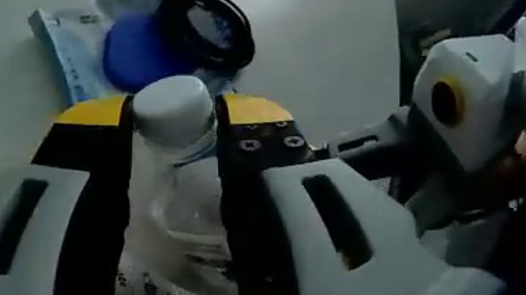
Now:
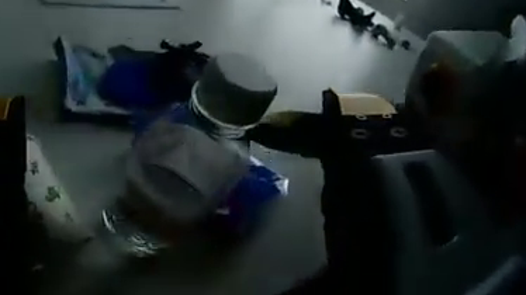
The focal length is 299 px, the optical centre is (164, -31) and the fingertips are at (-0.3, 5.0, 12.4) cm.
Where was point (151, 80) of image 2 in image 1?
[157, 40]
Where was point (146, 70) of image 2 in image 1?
[152, 28]
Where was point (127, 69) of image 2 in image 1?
[129, 32]
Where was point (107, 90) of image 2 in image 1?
[110, 68]
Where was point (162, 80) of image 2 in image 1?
[169, 36]
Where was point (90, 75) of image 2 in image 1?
[86, 51]
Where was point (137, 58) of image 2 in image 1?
[137, 10]
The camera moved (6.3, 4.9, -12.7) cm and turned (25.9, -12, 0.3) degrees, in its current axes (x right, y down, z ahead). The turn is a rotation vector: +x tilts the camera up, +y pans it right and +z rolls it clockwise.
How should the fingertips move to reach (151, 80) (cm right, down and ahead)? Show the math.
In image 1: (157, 40)
Lens distortion: small
Without the rotation = (157, 40) rotated by (-25.9, 12, -0.3) degrees = (229, 217)
Shift in y = 217 - 80 = 137 px
Pixels from centre = 217 - (-31) = 248 px
Depth = (focal length * move down - pixels from centre * move ahead) / shift = (299 * 4.9 - 248 * (-12.7)) / 137 = (1465.1 - (-3149.6)) / 137 = 4614.7 / 137 = 33.7 cm
Right of the camera: about -1.6 cm
Down from the camera: about 13.2 cm
Offset = (right, down, depth) - fingertips = (-1.6, 13.2, 33.7) - (-0.3, 5.0, 12.4) = (-1.3, 8.2, 21.3) cm
Between the fingers? no
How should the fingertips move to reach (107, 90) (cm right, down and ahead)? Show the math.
In image 1: (110, 68)
Lens distortion: small
Without the rotation = (110, 68) rotated by (-25.9, 12, -0.3) degrees = (169, 256)
Shift in y = 256 - 90 = 166 px
Pixels from centre = 256 - (-31) = 287 px
Depth = (focal length * move down - pixels from centre * move ahead) / shift = (299 * 4.9 - 287 * (-12.7)) / 166 = (1465.1 - (-3644.9)) / 166 = 5110 / 166 = 30.8 cm
Right of the camera: about -6.3 cm
Down from the camera: about 13.5 cm
Offset = (right, down, depth) - fingertips = (-6.3, 13.5, 30.8) - (-0.3, 5.0, 12.4) = (-6.0, 8.5, 18.4) cm
Between the fingers? no
